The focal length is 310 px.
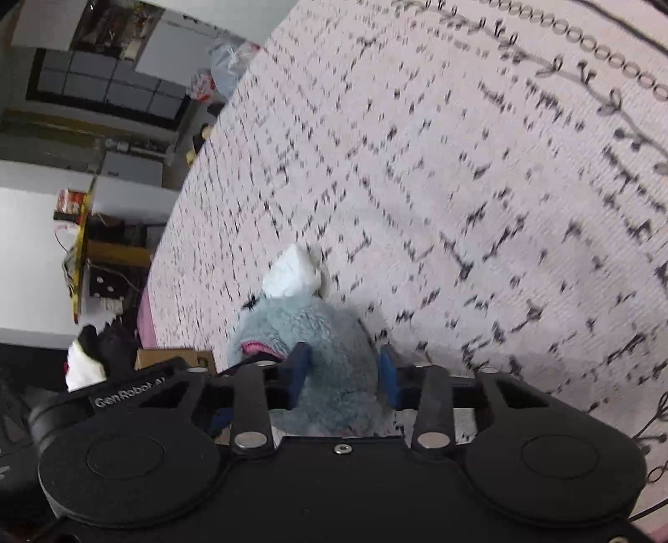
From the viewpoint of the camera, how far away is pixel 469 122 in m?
0.160

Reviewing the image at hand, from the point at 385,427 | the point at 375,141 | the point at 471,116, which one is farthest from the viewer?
the point at 375,141

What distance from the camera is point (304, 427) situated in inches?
5.31

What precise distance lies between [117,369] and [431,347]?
0.942m

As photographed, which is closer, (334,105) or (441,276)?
(441,276)

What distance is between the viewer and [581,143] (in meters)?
0.109

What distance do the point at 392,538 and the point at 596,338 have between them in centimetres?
12.8

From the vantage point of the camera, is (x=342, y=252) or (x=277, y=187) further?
(x=277, y=187)

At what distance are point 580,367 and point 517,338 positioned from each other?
0.037 metres

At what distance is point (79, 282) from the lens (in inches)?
29.39

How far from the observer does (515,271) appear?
13.8 cm

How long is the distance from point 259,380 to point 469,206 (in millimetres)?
138

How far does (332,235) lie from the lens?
238 millimetres

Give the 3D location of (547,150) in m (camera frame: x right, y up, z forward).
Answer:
(0.104, 0.064, 0.125)

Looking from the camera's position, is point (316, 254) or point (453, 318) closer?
point (453, 318)

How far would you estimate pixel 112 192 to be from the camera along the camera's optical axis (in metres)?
1.441

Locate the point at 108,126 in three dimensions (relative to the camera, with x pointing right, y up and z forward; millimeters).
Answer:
(-2443, 1549, 2272)

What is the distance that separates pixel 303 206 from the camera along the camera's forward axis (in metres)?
0.267

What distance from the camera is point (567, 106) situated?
4.44 inches

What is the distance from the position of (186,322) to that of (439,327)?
0.439 metres

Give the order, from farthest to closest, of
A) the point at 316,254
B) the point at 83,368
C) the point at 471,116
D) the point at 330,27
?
the point at 83,368 → the point at 330,27 → the point at 316,254 → the point at 471,116

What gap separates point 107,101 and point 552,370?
3653 millimetres

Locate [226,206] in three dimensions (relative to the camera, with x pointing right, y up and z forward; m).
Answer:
(-0.155, 0.092, 0.389)
